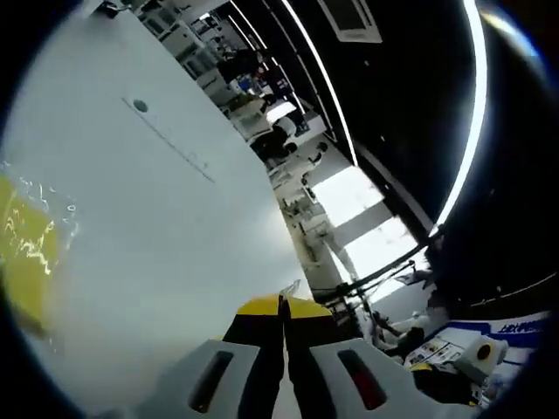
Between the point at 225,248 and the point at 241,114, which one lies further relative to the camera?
the point at 241,114

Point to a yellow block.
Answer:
(24, 254)

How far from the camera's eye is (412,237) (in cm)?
394.5

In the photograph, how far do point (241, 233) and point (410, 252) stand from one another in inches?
31.32

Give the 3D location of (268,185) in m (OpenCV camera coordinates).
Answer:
(-0.075, -0.126, 0.940)

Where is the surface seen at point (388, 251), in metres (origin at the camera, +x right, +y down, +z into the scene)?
(2.674, 1.064, 4.088)

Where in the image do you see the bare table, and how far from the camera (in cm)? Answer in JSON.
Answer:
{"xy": [175, 227], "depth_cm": 23.0}

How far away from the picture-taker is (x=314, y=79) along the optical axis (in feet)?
14.667

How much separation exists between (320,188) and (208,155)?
18.111ft

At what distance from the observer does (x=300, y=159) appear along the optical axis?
3465 millimetres

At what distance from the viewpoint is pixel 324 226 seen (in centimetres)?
488.2

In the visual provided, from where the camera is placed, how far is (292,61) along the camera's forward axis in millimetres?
4719

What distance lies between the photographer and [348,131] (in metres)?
4.462

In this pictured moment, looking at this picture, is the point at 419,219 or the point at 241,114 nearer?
the point at 241,114

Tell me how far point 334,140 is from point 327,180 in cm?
185.9

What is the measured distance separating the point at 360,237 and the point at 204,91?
4719 mm

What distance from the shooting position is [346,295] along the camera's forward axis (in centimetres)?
75.8

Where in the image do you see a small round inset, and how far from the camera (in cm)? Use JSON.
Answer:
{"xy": [140, 105], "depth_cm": 24.1}

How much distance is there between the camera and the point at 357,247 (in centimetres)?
446.7

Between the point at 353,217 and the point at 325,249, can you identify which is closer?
the point at 325,249
